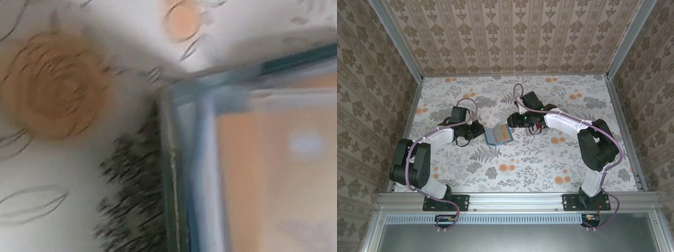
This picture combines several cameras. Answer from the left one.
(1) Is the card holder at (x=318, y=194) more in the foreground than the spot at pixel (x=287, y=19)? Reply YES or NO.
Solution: YES
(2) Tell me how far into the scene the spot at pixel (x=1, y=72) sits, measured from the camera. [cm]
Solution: The depth is 11.5cm.
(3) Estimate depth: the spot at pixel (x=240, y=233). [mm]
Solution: 154mm, roughly.
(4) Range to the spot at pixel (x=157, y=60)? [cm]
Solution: Close to 14.1cm.
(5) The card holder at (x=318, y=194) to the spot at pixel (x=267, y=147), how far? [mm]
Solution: Just about 20mm.
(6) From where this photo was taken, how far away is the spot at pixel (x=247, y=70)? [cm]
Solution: 16.2cm or so.
